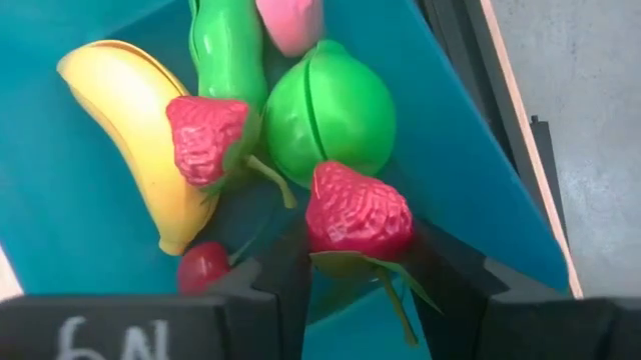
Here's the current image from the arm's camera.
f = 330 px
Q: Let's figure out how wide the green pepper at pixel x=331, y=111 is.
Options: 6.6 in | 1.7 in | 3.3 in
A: 1.7 in
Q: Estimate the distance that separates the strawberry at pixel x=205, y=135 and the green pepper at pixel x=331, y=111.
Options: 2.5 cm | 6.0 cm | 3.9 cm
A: 3.9 cm
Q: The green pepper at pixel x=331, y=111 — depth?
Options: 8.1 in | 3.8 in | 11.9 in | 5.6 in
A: 3.8 in
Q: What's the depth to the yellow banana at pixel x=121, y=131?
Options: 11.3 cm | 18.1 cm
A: 11.3 cm
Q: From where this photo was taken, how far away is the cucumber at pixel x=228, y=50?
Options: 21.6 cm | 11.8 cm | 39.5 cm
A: 11.8 cm
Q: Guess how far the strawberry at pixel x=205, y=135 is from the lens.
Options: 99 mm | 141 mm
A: 99 mm
